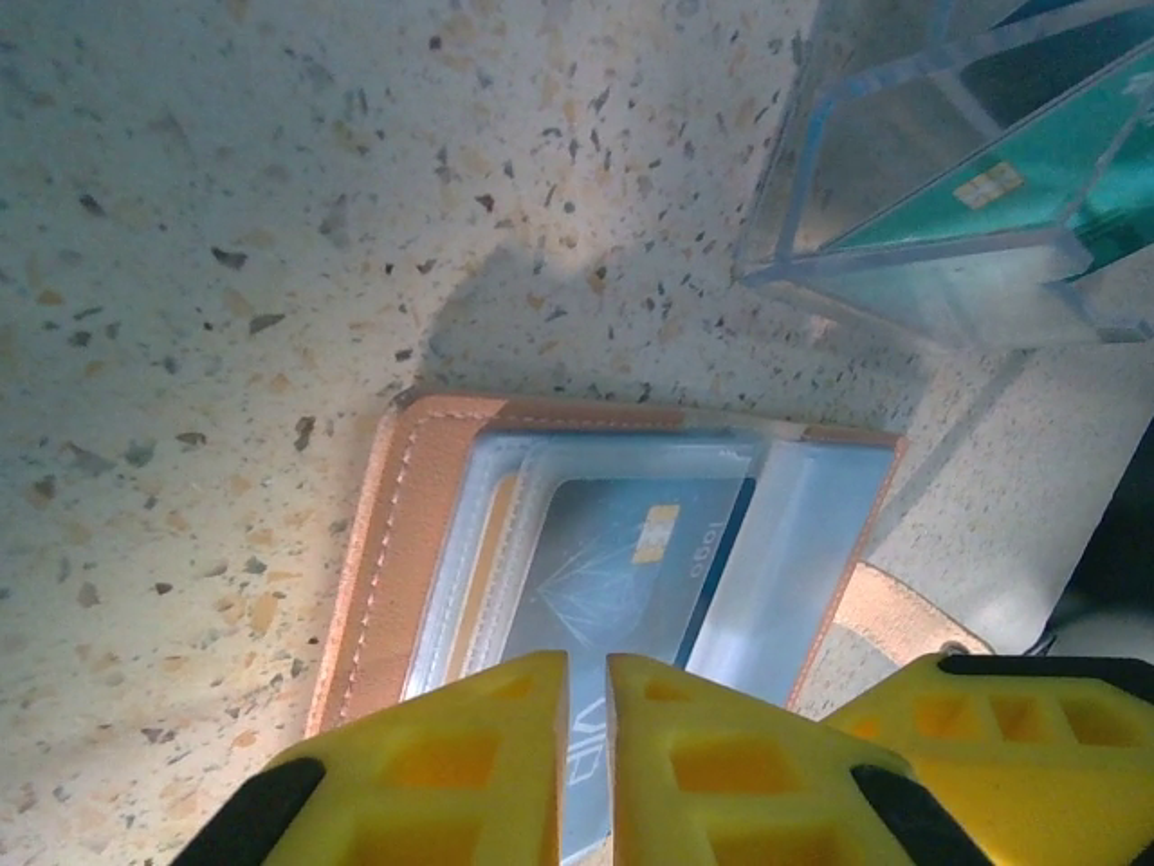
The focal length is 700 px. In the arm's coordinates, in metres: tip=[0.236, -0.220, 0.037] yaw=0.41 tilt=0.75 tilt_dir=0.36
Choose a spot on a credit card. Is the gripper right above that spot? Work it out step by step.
Credit card: pixel (622, 561)
Going straight down, the gripper lands at: (513, 625)
Gap right in the picture ~ 0.022 m
Gap up in the picture ~ 0.000 m
Picture right, in the arm's axes = (cos(yaw), sin(yaw)) = (cos(0.41), sin(0.41)) = (0.917, 0.399)
Picture up, in the arm's axes = (-sin(yaw), cos(yaw)) = (-0.399, 0.917)
Move = gap right * picture right + gap up * picture up = 0.022 * (0.917, 0.399) + 0.000 * (-0.399, 0.917) = (0.020, 0.009) m
New position = tip + move = (0.236, -0.220) + (0.020, 0.009) = (0.256, -0.211) m
Distance to move = sqrt(0.020**2 + 0.009**2) = 0.022 m
Lined up (within 0.02 m)? 0.022 >= 0.02, so no
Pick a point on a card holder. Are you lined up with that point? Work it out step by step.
Card holder: pixel (370, 561)
Going straight down, the gripper lands at: (513, 625)
Gap right in the picture ~ -0.017 m
Gap up in the picture ~ 0.017 m
Picture right, in the arm's axes = (cos(yaw), sin(yaw)) = (cos(0.41), sin(0.41)) = (0.917, 0.399)
Picture up, in the arm's axes = (-sin(yaw), cos(yaw)) = (-0.399, 0.917)
Move = gap right * picture right + gap up * picture up = -0.017 * (0.917, 0.399) + 0.017 * (-0.399, 0.917) = (-0.022, 0.009) m
New position = tip + move = (0.236, -0.220) + (-0.022, 0.009) = (0.214, -0.211) m
Distance to move = sqrt((-0.022)**2 + 0.009**2) = 0.024 m
Lined up (within 0.02 m)? 0.024 >= 0.02, so no
